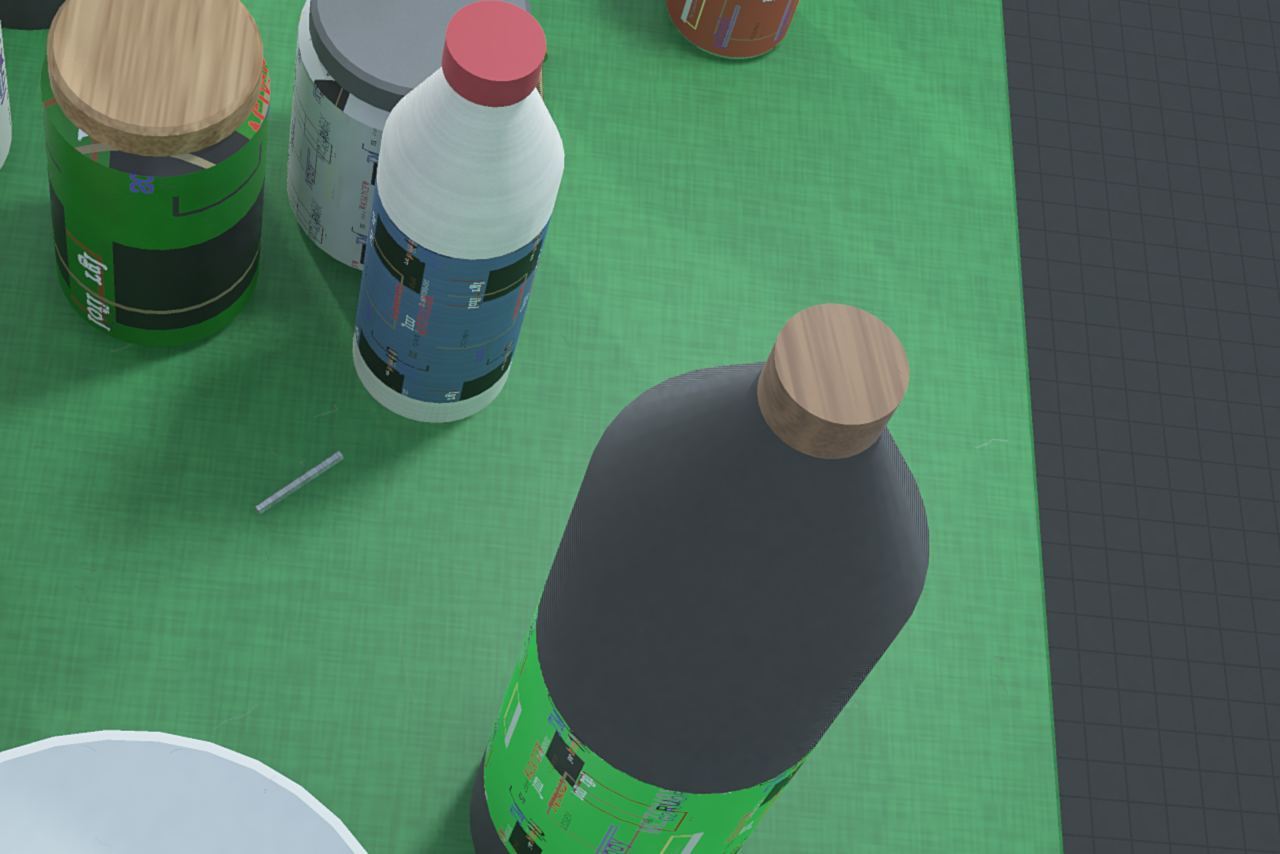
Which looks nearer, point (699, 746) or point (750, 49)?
point (699, 746)

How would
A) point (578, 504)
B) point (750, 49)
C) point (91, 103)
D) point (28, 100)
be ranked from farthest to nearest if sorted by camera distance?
point (750, 49), point (28, 100), point (91, 103), point (578, 504)

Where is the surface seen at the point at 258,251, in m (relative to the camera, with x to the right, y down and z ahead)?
(-0.137, -0.063, 0.786)

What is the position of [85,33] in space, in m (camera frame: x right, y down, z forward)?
(-0.175, -0.124, 0.689)

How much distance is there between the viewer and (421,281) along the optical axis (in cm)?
71.7

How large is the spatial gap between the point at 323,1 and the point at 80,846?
287 mm

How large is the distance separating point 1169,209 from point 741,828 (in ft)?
5.15

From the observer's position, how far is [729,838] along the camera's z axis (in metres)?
0.64

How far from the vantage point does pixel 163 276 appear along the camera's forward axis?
0.74 meters

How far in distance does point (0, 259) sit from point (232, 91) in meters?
0.16

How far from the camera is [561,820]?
24.92 inches

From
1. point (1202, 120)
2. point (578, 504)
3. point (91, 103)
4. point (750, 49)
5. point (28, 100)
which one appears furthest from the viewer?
point (1202, 120)

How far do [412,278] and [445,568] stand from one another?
11.2cm

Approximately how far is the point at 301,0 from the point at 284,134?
66 millimetres

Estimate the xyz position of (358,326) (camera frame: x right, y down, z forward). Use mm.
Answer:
(-101, -36, 782)

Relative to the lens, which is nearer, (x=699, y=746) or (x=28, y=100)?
(x=699, y=746)

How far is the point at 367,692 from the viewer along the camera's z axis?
744 mm

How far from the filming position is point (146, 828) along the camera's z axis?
686 millimetres

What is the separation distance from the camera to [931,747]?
2.538ft

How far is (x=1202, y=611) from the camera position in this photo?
1888mm

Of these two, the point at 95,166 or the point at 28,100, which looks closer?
the point at 95,166

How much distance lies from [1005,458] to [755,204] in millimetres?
142

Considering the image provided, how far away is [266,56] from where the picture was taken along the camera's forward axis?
861 mm
